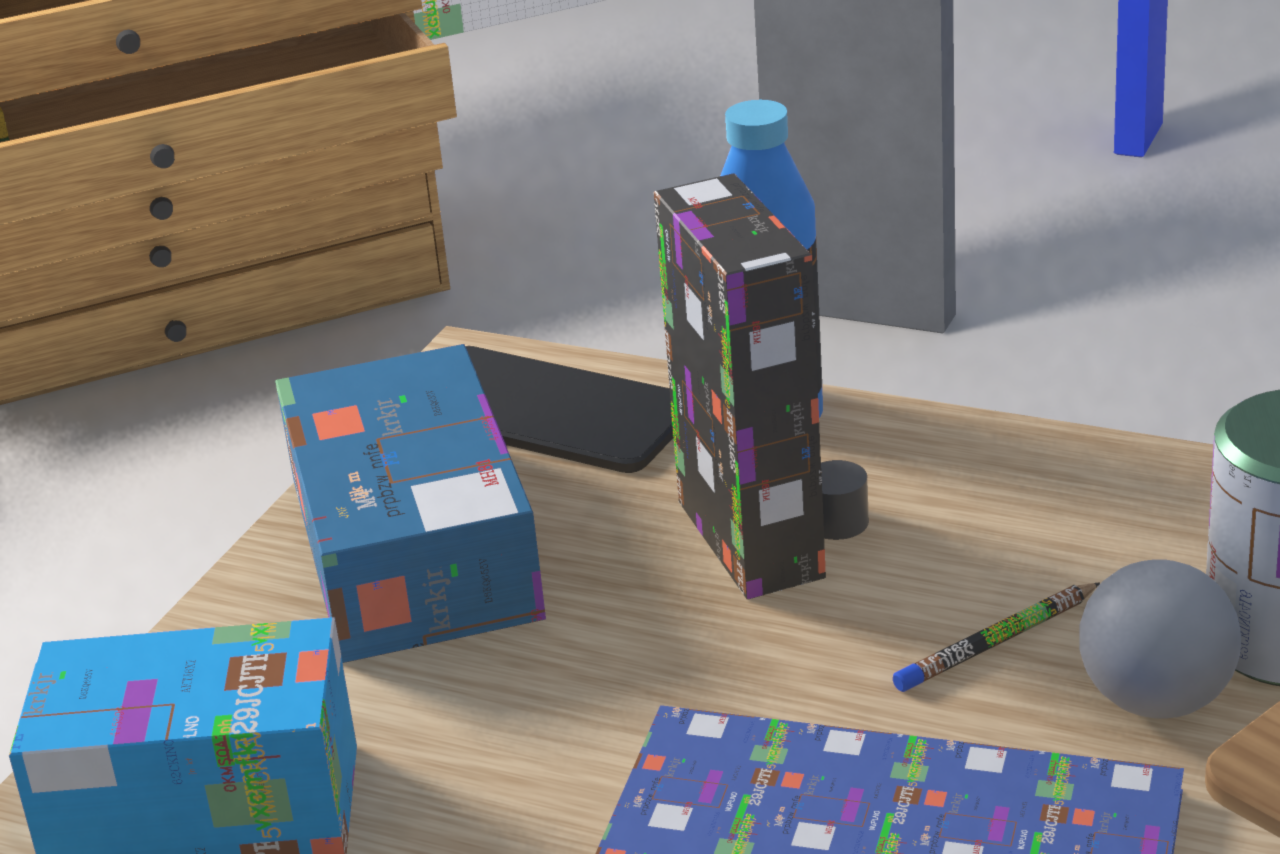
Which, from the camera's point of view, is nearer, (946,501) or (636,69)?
(946,501)

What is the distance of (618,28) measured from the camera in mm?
3880

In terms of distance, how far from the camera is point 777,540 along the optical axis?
3.618 ft

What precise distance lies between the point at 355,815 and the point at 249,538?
0.226 m

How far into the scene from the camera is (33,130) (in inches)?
113.71

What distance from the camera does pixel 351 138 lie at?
109.88 inches

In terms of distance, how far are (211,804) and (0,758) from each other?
4.968 feet

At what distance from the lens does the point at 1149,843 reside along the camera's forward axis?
937 mm

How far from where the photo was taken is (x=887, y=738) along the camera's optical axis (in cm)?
100.3

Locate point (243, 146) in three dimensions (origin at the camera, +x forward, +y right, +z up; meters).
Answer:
(2.744, -0.452, 0.320)

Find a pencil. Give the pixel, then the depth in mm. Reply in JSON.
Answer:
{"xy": [991, 636], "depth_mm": 1064}

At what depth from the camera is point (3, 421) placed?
2.958m

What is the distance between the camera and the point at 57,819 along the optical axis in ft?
3.159

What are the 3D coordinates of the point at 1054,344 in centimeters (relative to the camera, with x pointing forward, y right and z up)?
(292.3, 50.4, 10.0)

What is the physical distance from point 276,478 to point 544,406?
1584 mm

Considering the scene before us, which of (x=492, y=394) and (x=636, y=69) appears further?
(x=636, y=69)

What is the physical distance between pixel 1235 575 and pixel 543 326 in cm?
208.8
